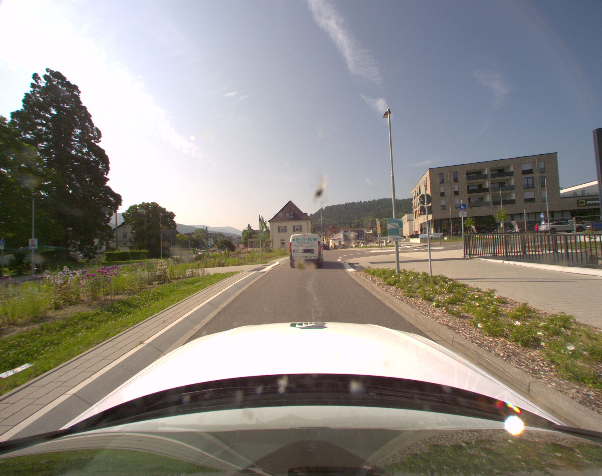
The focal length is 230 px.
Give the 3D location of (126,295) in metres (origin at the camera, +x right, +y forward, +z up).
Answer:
(-5.03, 6.35, -1.65)

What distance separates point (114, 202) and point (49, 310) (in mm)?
42925

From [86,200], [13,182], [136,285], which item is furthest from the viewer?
[86,200]

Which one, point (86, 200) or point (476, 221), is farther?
point (476, 221)

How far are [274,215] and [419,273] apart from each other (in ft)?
188

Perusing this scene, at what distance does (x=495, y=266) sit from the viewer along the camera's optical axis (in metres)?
9.52

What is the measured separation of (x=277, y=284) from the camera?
7530mm

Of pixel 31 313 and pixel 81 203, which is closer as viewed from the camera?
pixel 31 313

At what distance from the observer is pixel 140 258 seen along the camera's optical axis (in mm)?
44901

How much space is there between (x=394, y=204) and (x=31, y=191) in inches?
1481

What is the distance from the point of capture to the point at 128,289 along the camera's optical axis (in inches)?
258

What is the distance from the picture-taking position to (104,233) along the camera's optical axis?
37.7m

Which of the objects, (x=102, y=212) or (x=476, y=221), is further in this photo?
(x=476, y=221)

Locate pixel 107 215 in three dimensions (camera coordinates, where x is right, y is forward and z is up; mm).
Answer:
(-33070, 37619, 3512)

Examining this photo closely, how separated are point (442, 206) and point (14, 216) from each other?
6767 cm

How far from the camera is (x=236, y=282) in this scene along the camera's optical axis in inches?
293

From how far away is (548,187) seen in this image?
47.5 metres

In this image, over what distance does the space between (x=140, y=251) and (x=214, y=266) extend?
39.7 metres

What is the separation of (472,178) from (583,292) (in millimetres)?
57386

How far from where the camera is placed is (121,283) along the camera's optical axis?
7.01 meters

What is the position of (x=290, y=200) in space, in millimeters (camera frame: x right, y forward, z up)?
(-4413, 66722, 10526)

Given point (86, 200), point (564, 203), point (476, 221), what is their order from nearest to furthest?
point (86, 200) → point (476, 221) → point (564, 203)

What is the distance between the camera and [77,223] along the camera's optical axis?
32.3 meters
